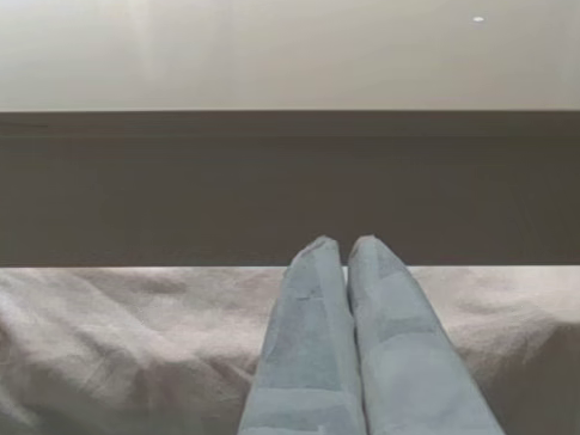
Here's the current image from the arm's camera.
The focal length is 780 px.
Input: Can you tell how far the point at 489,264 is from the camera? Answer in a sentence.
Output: The camera sees the point at 489,264 at a depth of 0.446 m.
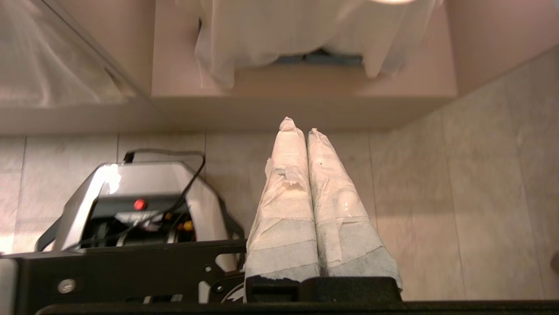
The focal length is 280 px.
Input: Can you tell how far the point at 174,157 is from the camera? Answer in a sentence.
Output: The camera sees the point at 174,157 at a depth of 1.095 m.
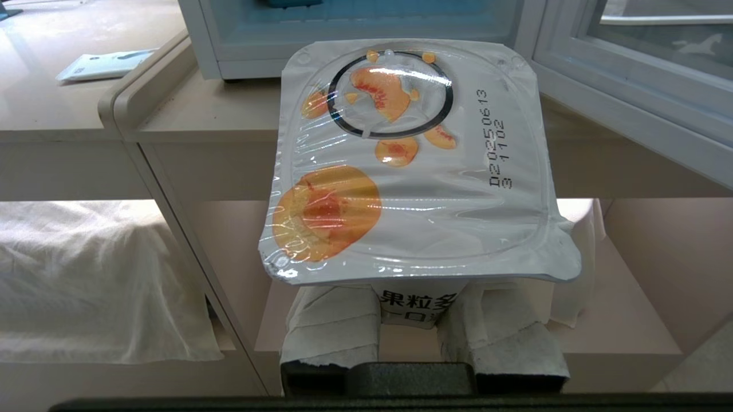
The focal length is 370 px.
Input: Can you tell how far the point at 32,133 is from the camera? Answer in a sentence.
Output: The camera sees the point at 32,133 at a depth of 0.386 m.
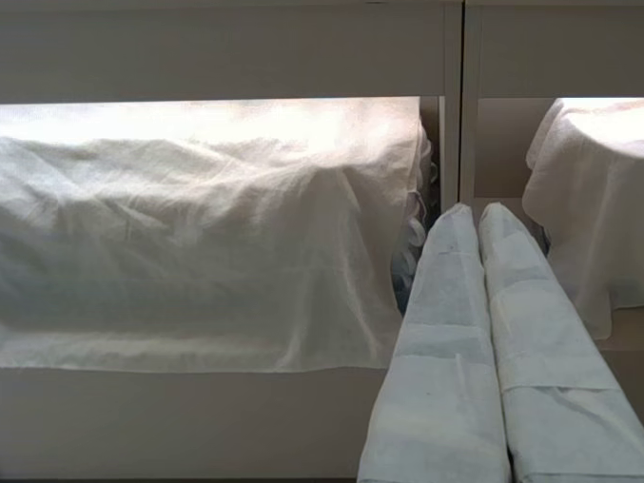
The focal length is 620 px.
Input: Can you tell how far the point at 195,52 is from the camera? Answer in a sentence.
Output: The camera sees the point at 195,52 at a depth of 0.585 m.
